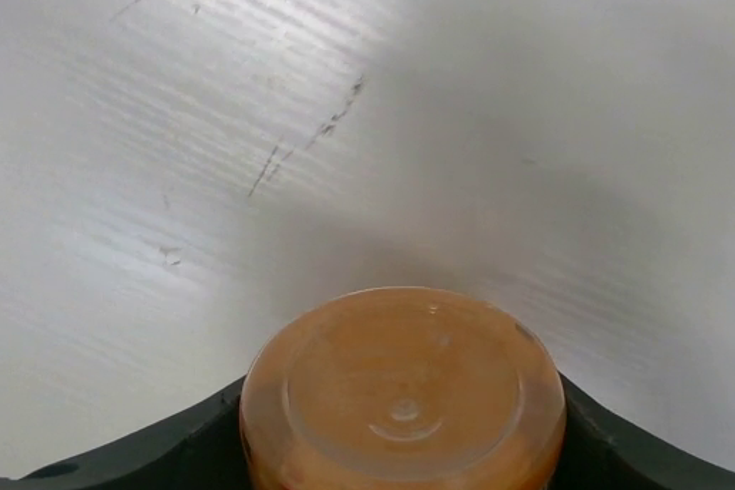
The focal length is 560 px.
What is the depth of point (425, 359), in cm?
11.8
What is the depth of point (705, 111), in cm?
15.5
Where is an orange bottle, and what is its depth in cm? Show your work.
Position in the image: (403, 418)
Edges: (249, 465), (554, 465)
Size in the image = 554 - 249 = 305 px
Real size ≈ 5.7 cm
Depth = focal length × real size / size in the image = 560 × 5.7 / 305 = 10.5 cm
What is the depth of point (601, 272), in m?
0.172
